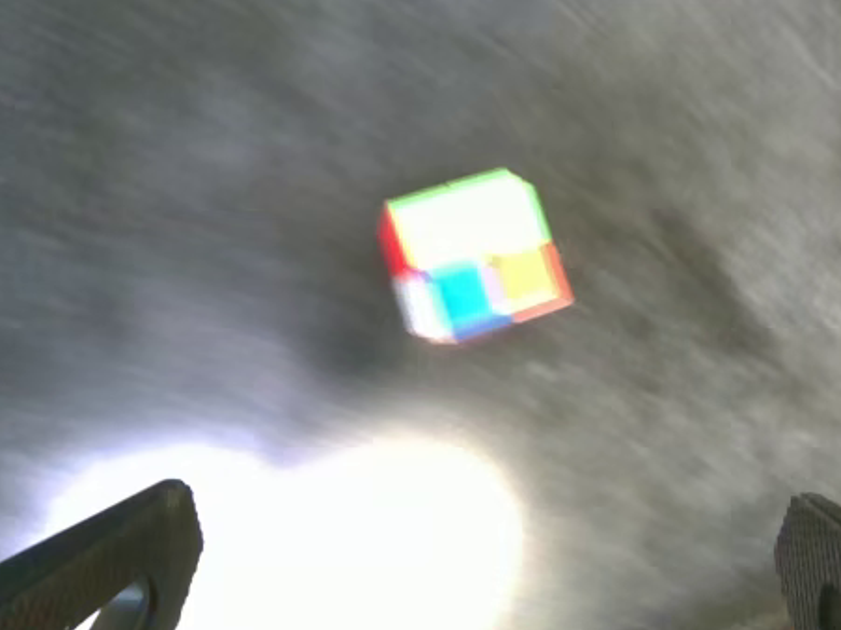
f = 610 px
Prompt: By how much should the gripper move forward to bring its tips level with the multicoloured cube near <476, 256>?
(A) 2.8 in (B) 1.4 in (C) 5.5 in
Response: (C) 5.5 in

Prompt: Sideways adjustment for the multicoloured cube near <476, 256>?
Response: 0.3 in to the left

